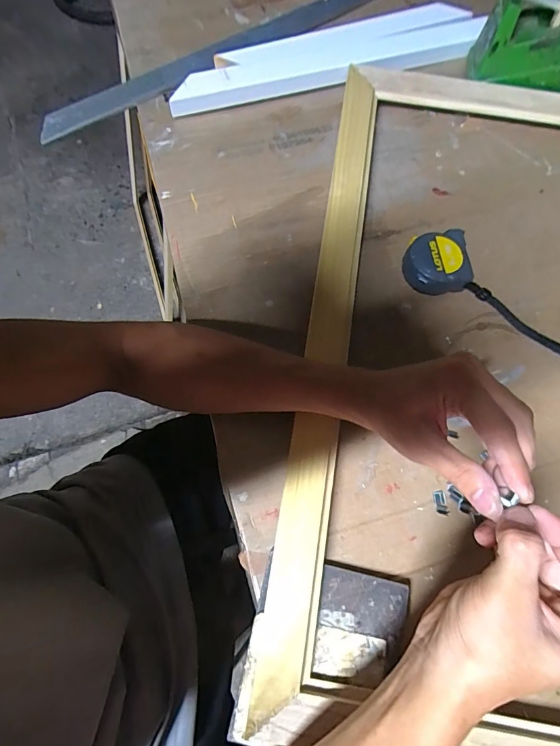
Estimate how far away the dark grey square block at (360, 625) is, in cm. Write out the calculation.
Opposite edges: (362, 569), (342, 683)
Actual size ≈ 9.1 cm
Size in the image = sqrt((362 - 342)^2 + (683 - 569)^2) = 116 px
Focal length ≈ 400 px
Depth = focal length * actual size / size in the image = 400 * 9.1 / 116 = 31.4 cm
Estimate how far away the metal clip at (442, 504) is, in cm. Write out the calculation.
Opposite edges: (438, 490), (444, 515)
Actual size ≈ 2.3 cm
Size in the image = sqrt((444 - 438)^2 + (515 - 490)^2) = 26 px
Depth = focal length * actual size / size in the image = 400 * 2.3 / 26 = 35.4 cm
